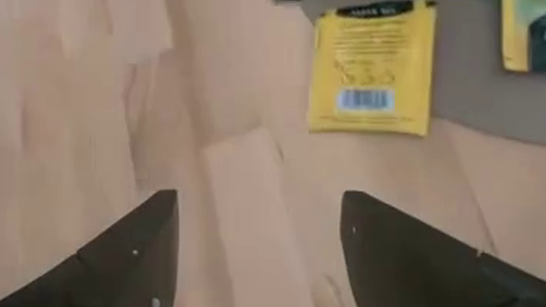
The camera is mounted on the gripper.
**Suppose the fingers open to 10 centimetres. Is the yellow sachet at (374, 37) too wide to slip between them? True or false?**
False.

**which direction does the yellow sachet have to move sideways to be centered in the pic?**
Left.

